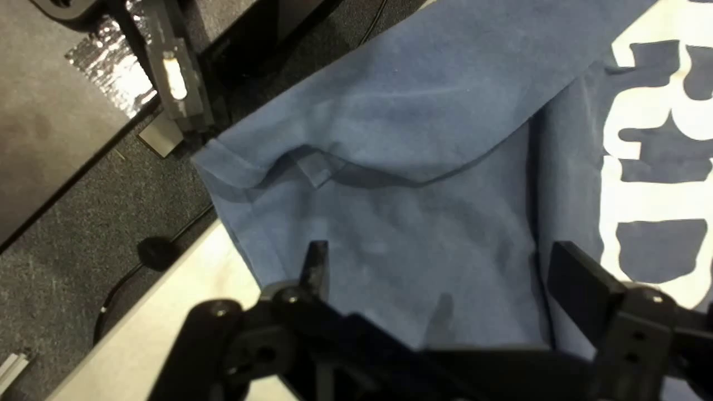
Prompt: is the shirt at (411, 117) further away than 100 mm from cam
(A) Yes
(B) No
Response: A

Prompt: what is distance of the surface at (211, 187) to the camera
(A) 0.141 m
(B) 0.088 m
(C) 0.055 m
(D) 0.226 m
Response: D

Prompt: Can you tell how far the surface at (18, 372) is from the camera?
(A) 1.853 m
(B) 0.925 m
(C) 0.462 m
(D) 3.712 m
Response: B

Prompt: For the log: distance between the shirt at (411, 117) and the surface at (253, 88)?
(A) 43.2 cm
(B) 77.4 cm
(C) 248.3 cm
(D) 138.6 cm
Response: B

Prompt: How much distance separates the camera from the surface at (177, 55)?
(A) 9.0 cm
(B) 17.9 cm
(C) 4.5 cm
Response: B

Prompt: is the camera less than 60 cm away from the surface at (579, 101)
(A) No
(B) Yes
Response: B

